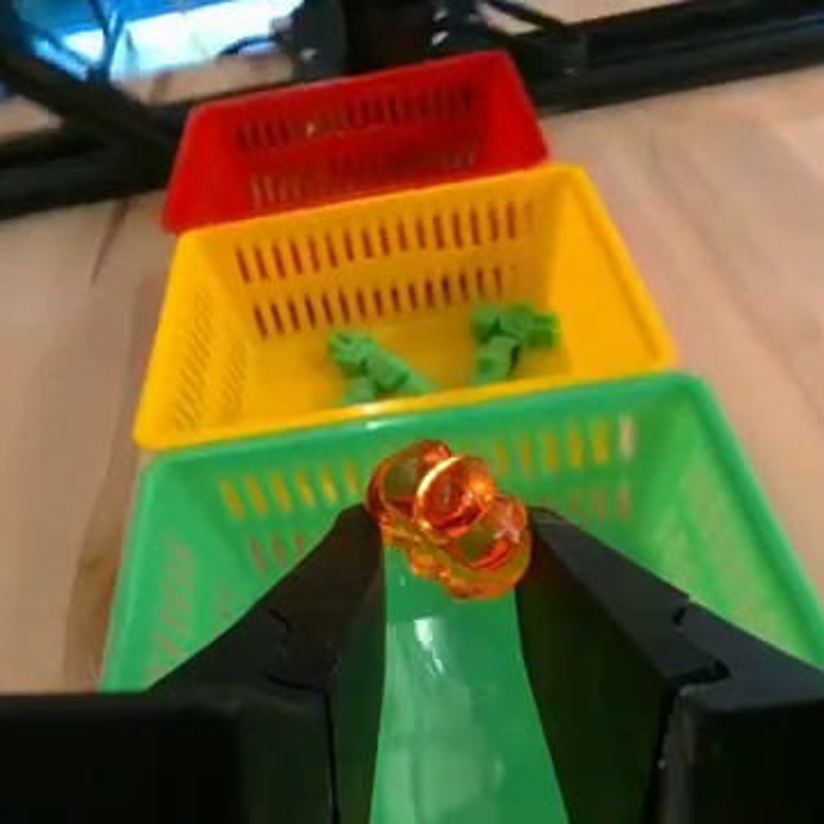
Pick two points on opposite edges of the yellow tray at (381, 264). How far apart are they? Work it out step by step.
True size ≈ 15.1 cm
Opposite edges: (157, 345), (631, 263)
Apparent size = √((631 - 157)² + (345 - 263)²) = 481 px
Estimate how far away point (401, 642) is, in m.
0.215
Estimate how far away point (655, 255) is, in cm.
32.1
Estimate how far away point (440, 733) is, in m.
0.195
